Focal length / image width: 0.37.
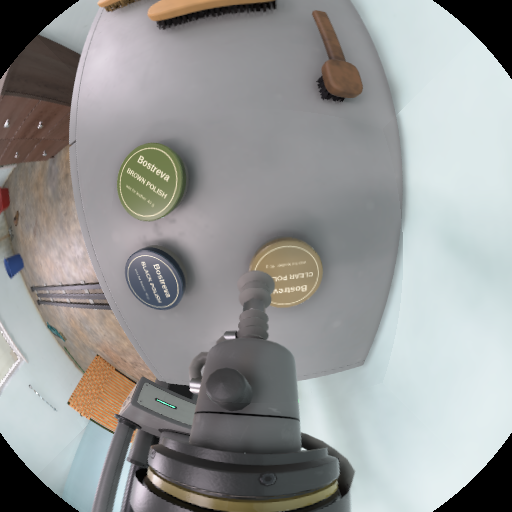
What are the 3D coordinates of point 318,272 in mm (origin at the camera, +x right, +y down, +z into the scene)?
(61, 16, 177)

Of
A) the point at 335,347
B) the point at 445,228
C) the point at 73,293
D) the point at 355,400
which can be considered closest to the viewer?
the point at 445,228

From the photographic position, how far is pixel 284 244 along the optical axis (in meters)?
0.17

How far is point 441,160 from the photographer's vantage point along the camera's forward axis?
0.10 m

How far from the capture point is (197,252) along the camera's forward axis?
0.627 ft

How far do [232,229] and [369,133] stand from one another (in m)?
0.18

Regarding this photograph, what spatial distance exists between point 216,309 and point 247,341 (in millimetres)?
164

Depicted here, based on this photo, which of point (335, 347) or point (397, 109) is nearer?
point (397, 109)

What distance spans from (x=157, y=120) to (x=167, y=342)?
0.29 metres

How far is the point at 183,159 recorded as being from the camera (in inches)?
6.11

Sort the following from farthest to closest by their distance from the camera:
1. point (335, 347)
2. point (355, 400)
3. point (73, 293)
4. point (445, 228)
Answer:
point (73, 293) > point (355, 400) > point (335, 347) > point (445, 228)

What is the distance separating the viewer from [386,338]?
224mm

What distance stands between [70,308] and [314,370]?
230.8cm

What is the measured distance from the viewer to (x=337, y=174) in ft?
0.54

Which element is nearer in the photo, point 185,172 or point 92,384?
point 185,172

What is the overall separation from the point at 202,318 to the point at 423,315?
27.5 cm

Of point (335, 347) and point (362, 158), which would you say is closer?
point (362, 158)

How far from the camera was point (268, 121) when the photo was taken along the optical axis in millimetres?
144

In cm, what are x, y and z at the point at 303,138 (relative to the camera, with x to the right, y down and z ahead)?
(4.5, -11.2, 15.0)

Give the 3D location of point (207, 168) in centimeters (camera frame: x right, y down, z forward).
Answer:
(-4.6, -8.3, 16.0)

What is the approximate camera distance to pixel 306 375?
282 millimetres

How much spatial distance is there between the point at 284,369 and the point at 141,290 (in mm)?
186

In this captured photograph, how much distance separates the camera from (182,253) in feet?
0.63
